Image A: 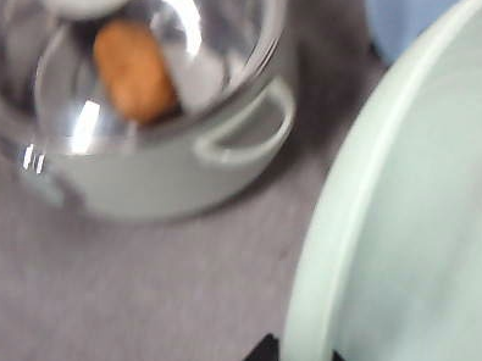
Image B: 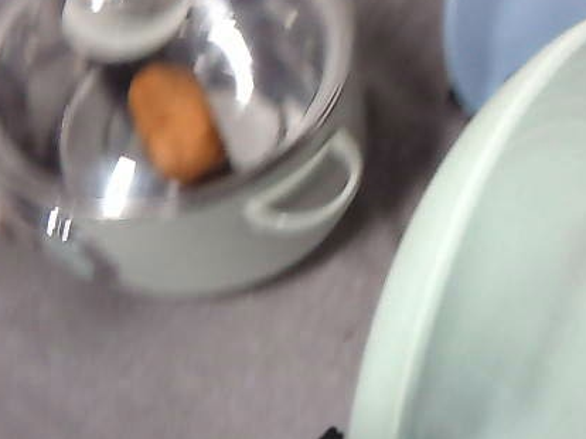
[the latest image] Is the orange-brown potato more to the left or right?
left
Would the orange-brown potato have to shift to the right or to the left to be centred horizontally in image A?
right
